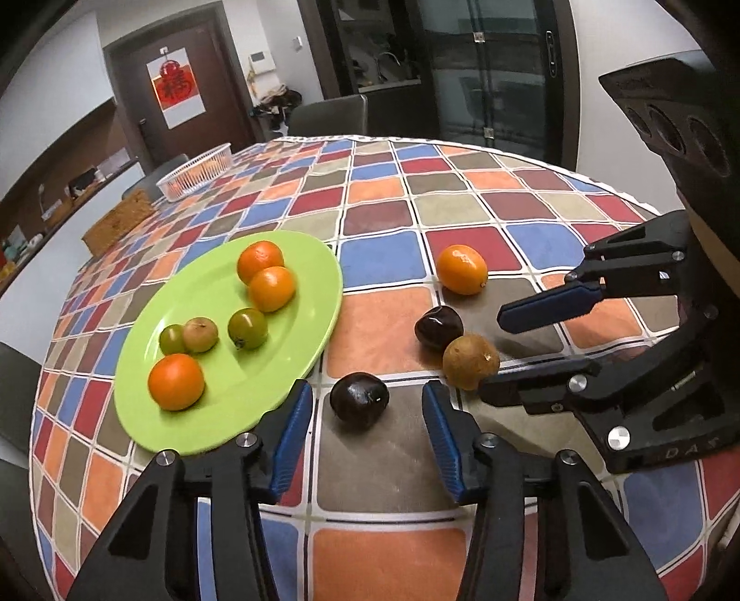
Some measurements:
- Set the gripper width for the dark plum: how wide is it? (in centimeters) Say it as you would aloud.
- Three centimetres
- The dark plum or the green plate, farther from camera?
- The green plate
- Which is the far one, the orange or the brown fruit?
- The orange
